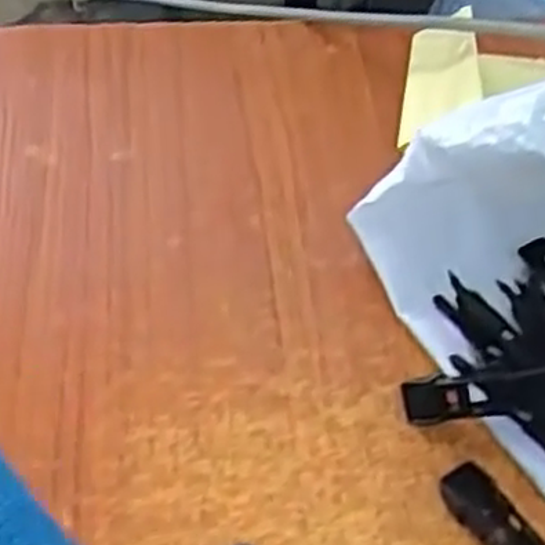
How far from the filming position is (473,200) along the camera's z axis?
46.8cm

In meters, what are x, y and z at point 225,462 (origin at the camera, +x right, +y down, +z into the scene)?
(-0.019, 0.077, 0.392)

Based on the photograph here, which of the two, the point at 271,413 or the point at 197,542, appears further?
the point at 271,413

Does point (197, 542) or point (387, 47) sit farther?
point (387, 47)

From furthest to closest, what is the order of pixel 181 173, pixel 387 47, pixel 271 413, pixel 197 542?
pixel 387 47 → pixel 181 173 → pixel 271 413 → pixel 197 542

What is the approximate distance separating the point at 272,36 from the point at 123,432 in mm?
282

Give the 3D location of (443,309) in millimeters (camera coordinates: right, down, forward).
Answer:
(78, 17, 437)

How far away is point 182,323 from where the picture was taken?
43.5 centimetres

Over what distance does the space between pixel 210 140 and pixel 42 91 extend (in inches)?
3.86

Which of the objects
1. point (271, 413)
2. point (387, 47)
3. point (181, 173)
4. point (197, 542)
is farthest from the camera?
point (387, 47)

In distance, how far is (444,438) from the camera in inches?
15.87

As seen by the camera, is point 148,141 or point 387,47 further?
point 387,47

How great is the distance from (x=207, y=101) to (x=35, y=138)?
0.308ft

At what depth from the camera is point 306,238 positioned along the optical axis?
46.8cm

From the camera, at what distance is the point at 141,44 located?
1.840 ft

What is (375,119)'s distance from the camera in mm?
519

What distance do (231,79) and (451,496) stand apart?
0.889 ft

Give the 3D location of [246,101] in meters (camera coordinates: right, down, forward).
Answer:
(-0.014, -0.093, 0.528)

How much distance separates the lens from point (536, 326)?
1.363 ft

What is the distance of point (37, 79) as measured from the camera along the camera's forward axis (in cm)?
53.8

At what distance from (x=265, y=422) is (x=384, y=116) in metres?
0.20

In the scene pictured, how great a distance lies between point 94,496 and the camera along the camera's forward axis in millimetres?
382

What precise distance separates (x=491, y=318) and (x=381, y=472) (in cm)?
8.6
